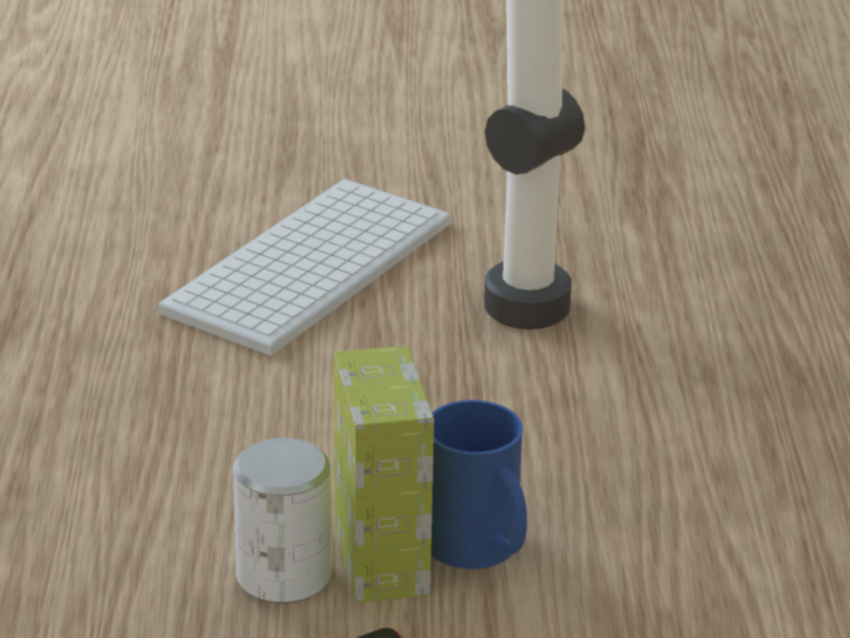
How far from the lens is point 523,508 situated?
1.81 metres

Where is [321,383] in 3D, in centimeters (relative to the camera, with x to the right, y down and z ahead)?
(-9.2, 5.7, 210.1)

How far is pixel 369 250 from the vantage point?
2.27 meters

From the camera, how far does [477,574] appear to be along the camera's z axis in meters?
1.87

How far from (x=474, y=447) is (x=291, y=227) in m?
0.48

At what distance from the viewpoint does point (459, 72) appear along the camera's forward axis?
2.66 meters

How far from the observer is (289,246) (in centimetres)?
227.5

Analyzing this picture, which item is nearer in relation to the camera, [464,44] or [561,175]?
[561,175]

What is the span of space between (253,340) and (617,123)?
0.60 m

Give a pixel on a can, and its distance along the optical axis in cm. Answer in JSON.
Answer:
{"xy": [282, 520], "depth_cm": 178.5}

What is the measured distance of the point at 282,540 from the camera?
5.888 feet

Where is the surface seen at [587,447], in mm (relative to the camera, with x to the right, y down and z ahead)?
(139, 110, 2020)

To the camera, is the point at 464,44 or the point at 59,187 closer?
the point at 59,187

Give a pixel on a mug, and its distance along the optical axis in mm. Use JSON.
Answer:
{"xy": [476, 485], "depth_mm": 1830}

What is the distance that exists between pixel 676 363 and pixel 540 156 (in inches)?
9.00

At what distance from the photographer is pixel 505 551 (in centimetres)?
184.7

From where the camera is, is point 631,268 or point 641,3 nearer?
point 631,268

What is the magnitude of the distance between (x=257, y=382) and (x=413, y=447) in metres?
0.36

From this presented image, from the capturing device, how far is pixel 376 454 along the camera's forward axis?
1.76 metres
